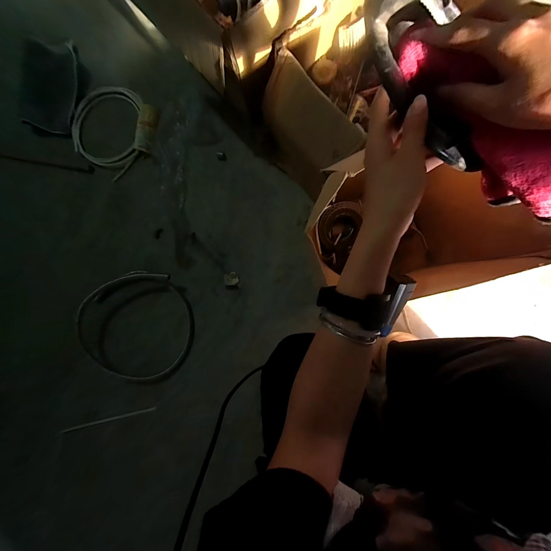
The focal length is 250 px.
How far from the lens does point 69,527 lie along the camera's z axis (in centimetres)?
70.9

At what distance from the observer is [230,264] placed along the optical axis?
2.280ft

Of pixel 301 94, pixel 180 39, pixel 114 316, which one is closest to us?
pixel 301 94

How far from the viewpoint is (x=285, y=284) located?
703mm

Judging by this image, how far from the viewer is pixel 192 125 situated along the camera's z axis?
28.84 inches

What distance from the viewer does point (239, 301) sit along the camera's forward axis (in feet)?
2.273

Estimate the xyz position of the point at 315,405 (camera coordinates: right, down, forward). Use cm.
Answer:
(4.0, 12.9, 24.3)

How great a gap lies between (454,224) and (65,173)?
43.60 inches

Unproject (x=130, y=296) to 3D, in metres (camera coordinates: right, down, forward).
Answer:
(-0.463, 0.067, 0.786)

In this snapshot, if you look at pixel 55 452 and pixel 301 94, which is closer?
pixel 301 94

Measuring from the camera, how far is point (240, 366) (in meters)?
0.684

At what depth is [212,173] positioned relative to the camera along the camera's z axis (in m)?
0.707

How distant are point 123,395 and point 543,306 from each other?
1108 mm

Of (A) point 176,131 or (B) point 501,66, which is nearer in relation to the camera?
(B) point 501,66

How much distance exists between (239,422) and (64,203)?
0.849m

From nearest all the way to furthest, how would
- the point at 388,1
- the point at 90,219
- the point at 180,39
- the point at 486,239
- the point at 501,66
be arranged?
the point at 501,66
the point at 388,1
the point at 486,239
the point at 180,39
the point at 90,219

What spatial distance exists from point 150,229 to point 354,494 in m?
0.748

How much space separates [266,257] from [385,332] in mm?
455

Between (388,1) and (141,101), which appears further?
(141,101)

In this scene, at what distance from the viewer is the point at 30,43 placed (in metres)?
0.766

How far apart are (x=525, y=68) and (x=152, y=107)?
2.920 feet

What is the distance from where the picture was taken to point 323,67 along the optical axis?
0.630 metres

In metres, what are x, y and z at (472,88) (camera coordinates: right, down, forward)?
(0.157, -0.149, 0.195)
